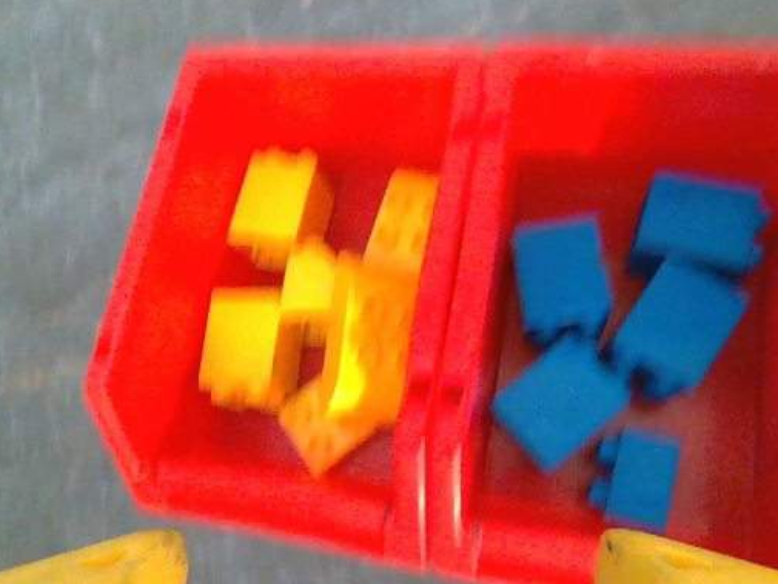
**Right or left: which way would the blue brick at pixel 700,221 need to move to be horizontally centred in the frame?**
Left.

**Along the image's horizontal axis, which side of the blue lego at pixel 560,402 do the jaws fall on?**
Left.

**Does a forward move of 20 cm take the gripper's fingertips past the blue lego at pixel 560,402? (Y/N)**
Y.

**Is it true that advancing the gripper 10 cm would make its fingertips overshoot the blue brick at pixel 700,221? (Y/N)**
N.

